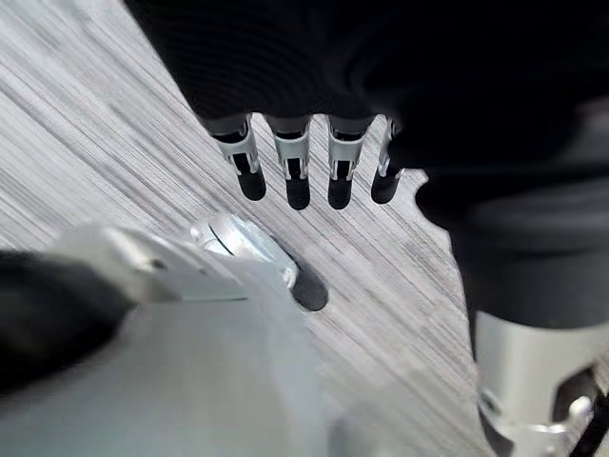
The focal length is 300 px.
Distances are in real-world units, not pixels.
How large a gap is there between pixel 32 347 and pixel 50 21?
0.612 metres

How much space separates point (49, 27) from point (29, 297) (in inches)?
23.22

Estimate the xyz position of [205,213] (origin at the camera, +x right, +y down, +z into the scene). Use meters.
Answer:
(-0.186, -0.056, 0.524)

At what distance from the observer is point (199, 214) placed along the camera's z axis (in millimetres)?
523

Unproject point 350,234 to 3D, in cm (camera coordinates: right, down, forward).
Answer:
(7.6, -2.1, 57.0)

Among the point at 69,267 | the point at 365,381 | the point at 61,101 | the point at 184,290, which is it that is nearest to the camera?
the point at 69,267

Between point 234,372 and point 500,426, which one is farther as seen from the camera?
point 234,372

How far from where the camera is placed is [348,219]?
0.567 metres

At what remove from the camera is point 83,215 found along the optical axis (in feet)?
1.629

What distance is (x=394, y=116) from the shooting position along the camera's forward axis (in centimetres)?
6.1

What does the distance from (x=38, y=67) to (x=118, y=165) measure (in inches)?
7.30

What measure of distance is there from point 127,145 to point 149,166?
0.047 m

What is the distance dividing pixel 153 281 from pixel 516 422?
16.3cm

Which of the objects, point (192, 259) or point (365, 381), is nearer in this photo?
point (192, 259)

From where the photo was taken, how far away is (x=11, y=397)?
97 mm

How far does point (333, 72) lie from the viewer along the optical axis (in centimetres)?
6.1

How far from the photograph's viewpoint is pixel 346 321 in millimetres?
585

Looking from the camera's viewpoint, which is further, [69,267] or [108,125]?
[108,125]

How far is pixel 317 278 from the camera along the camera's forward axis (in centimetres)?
56.9

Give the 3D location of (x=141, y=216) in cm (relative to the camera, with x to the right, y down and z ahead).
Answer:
(-29.1, -5.0, 51.2)

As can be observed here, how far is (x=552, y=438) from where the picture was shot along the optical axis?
0.262ft

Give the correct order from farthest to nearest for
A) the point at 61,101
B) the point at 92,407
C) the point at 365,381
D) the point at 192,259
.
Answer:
the point at 365,381 → the point at 61,101 → the point at 192,259 → the point at 92,407

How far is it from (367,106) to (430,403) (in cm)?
71.7
